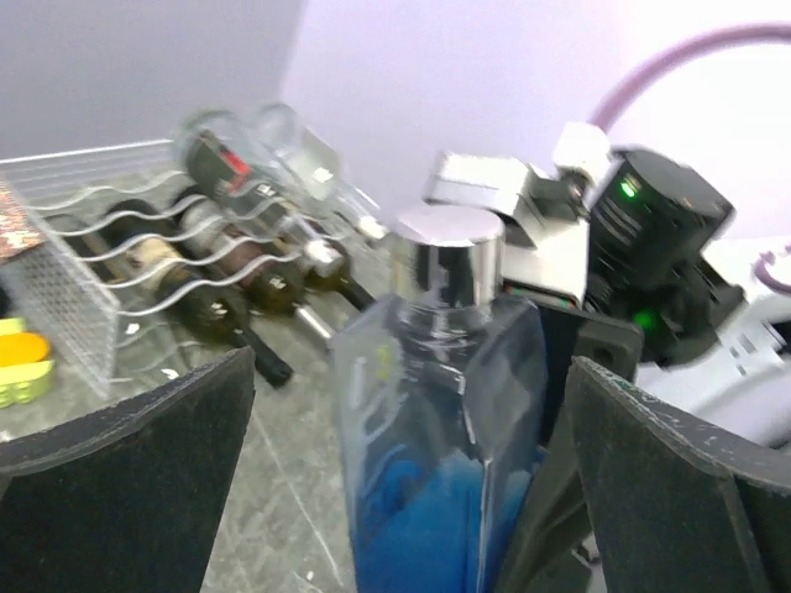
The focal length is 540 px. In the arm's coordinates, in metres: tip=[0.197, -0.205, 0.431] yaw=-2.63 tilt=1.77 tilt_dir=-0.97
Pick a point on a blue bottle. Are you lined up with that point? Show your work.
Blue bottle: pixel (438, 357)
Going straight down, the gripper lands at: (374, 421)
Offset right in the image ≈ 0.008 m
Offset up in the image ≈ 0.007 m
Image right, in the arm's axes = (cos(yaw), sin(yaw)) = (cos(-2.63), sin(-2.63)) = (-0.872, -0.490)
Image up, in the arm's axes = (-sin(yaw), cos(yaw)) = (0.490, -0.872)
Move = offset right × image right + offset up × image up = 0.008 × (-0.872, -0.490) + 0.007 × (0.490, -0.872) = (-0.004, -0.010) m
Target = tip + move = (0.197, -0.205) + (-0.004, -0.010) = (0.193, -0.215) m
Distance to move = √((-0.004)² + (-0.010)²) = 0.011 m
Lined up (within 0.02 m)? 0.011 < 0.02, so yes
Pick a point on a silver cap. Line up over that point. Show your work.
Silver cap: pixel (449, 237)
Going straight down, the gripper lands at: (374, 421)
Offset right in the image ≈ 0.000 m
Offset up in the image ≈ 0.026 m
Image right, in the arm's axes = (cos(yaw), sin(yaw)) = (cos(-2.63), sin(-2.63)) = (-0.872, -0.490)
Image up, in the arm's axes = (-sin(yaw), cos(yaw)) = (0.490, -0.872)
Move = offset right × image right + offset up × image up = 0.000 × (-0.872, -0.490) + 0.026 × (0.490, -0.872) = (0.013, -0.023) m
Target = tip + move = (0.197, -0.205) + (0.013, -0.023) = (0.210, -0.228) m
Distance to move = √(0.013² + (-0.023)²) = 0.026 m
Lined up already (within 0.02 m)? 0.026 ≥ 0.02, so no
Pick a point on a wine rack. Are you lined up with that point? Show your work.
Wine rack: pixel (110, 332)
Going straight down, the gripper lands at: (374, 421)
Offset right in the image ≈ -0.170 m
Offset up in the image ≈ 0.238 m
Image right, in the arm's axes = (cos(yaw), sin(yaw)) = (cos(-2.63), sin(-2.63)) = (-0.872, -0.490)
Image up, in the arm's axes = (-sin(yaw), cos(yaw)) = (0.490, -0.872)
Move = offset right × image right + offset up × image up = -0.170 × (-0.872, -0.490) + 0.238 × (0.490, -0.872) = (0.265, -0.124) m
Target = tip + move = (0.197, -0.205) + (0.265, -0.124) = (0.462, -0.329) m
Distance to move = √(0.265² + (-0.124)²) = 0.293 m
Lined up (within 0.02 m)? 0.293 ≥ 0.02, so no
